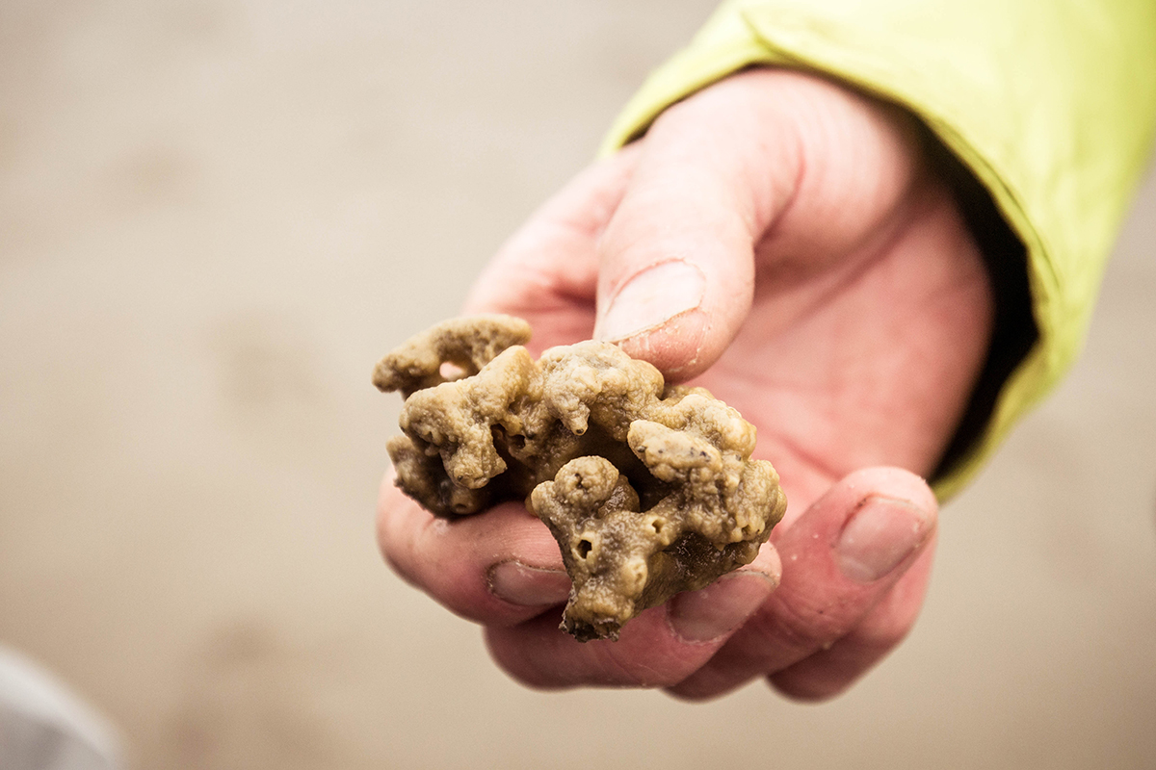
> Sanity check: how long is the tan colored object at pixel [582, 461] really in inches? Tell me briefly.
Lengthwise, the tan colored object at pixel [582, 461] comes in at around 3.0 inches.
> For this image, determine the depth of the tan colored object at pixel [582, 461]. [inches] Tell me briefly.
The z-distance from the camera to the tan colored object at pixel [582, 461] is 9.4 inches.
